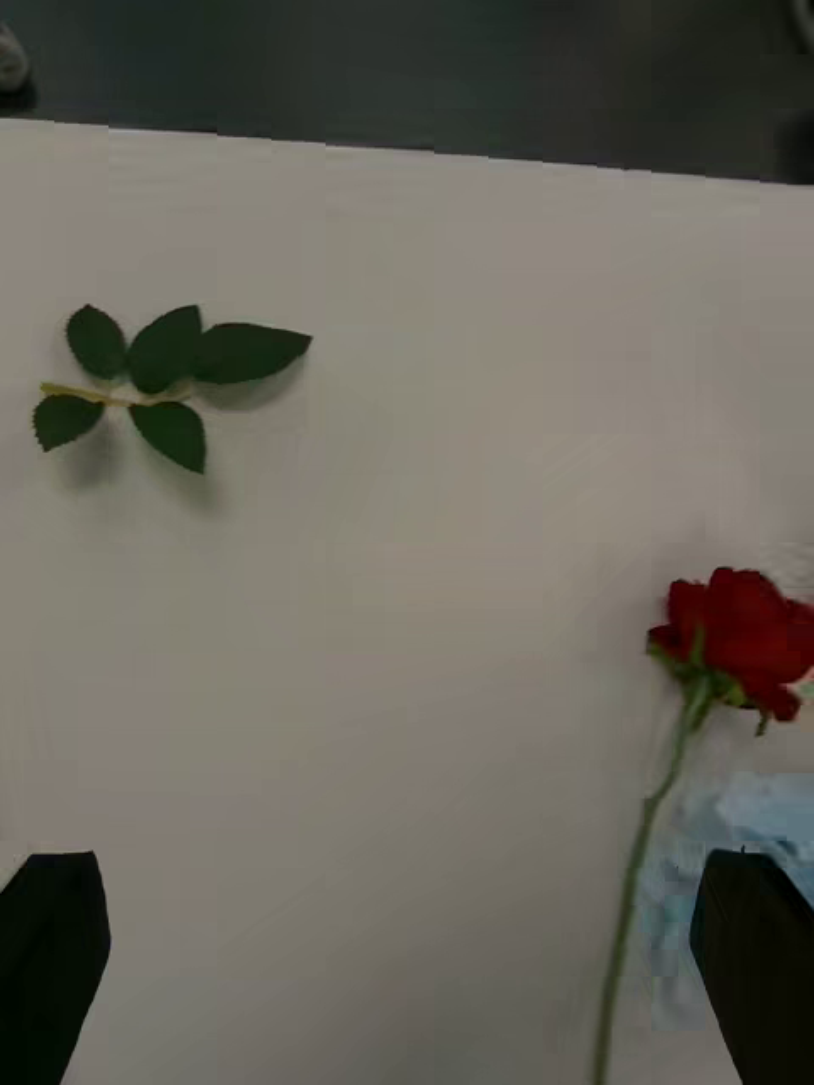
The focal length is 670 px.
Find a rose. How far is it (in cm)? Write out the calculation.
Location: (745, 631)
Opposite edges: (715, 689), (767, 578)
Size in the image = √((767 - 715)² + (689 - 578)²) = 123 px
True size ≈ 6.9 cm
Distance = focal length × true size / size in the image = 670 × 6.9 / 123 = 37.6 cm
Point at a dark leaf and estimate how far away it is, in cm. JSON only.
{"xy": [182, 434], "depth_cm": 31.9}
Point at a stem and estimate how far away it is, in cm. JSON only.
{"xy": [699, 699], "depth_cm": 38.3}
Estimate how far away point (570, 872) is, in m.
0.357
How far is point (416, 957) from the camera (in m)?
0.320
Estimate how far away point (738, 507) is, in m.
0.467
